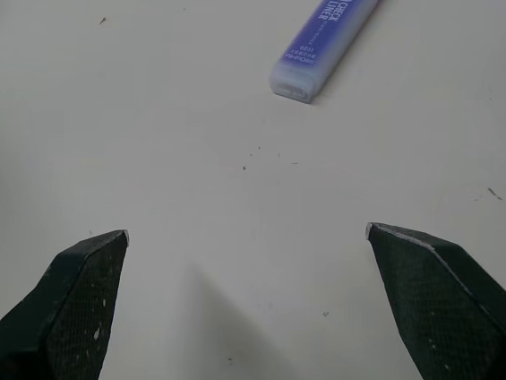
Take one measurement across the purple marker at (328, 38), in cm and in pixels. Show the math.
Physical span ≈ 2.5 cm
Edge pixels: (306, 23), (345, 49)
Span in the image = sqrt((345 - 306)^2 + (49 - 23)^2) = 47 px
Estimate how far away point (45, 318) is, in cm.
5.9
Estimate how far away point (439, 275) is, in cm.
7.1
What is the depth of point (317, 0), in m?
0.212
